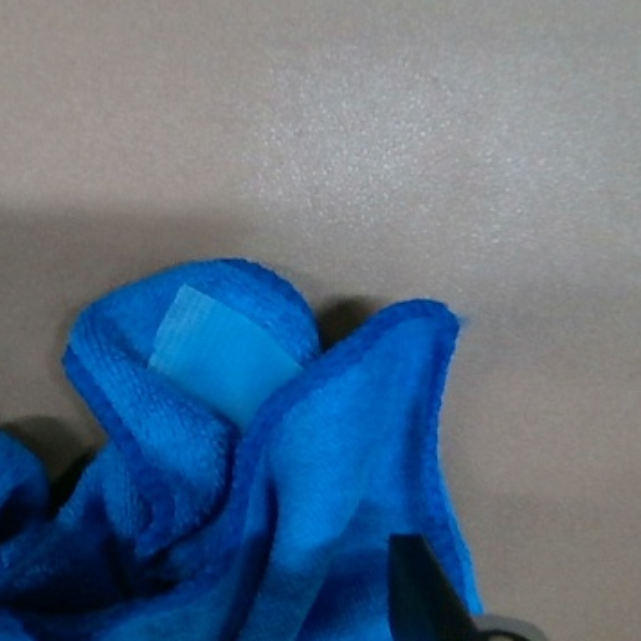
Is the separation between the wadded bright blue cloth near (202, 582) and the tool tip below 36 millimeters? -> yes
